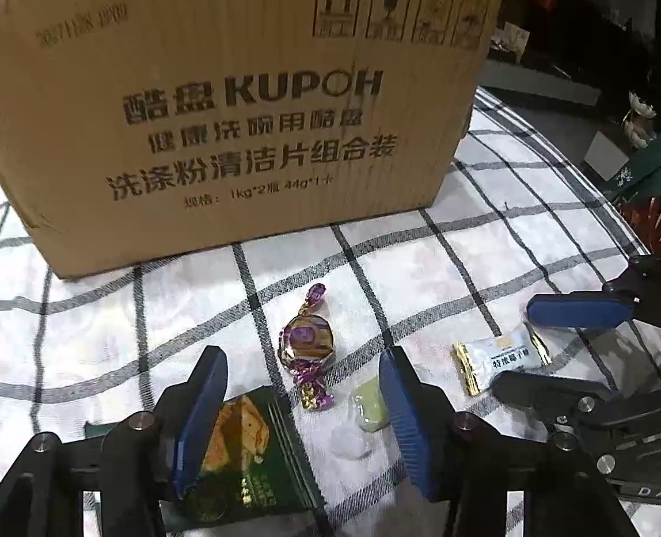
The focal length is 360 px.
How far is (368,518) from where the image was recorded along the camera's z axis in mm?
110

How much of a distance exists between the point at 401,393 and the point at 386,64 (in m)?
0.122

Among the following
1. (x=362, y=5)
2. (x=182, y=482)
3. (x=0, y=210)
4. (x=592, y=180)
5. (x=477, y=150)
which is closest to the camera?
(x=182, y=482)

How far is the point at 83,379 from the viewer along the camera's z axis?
126 millimetres

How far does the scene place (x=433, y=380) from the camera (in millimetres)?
149

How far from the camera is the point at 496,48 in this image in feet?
5.834

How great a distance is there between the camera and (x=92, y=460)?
0.063 metres

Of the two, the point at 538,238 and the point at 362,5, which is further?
the point at 538,238

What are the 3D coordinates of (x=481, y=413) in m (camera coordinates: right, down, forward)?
(0.069, 0.065, 0.141)

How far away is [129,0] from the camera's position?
0.237 feet

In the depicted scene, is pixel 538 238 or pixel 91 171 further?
pixel 538 238

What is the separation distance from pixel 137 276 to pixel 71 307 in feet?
0.136

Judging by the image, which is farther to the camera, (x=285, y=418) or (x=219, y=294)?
(x=219, y=294)

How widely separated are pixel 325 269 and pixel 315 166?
0.053m

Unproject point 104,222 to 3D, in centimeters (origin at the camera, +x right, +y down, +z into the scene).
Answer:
(-10.2, -2.1, 13.7)

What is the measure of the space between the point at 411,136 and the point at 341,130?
39 mm

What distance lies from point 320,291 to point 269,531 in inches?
4.07

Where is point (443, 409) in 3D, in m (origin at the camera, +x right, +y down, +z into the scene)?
(0.031, 0.038, 0.087)

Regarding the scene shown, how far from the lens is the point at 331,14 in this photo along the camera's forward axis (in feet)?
0.336

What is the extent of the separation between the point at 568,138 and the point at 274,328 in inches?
110.17

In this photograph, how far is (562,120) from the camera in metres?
2.301

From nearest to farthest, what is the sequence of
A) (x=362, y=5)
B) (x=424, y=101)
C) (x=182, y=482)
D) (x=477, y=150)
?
1. (x=182, y=482)
2. (x=362, y=5)
3. (x=424, y=101)
4. (x=477, y=150)

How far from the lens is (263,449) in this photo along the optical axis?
11.6 centimetres
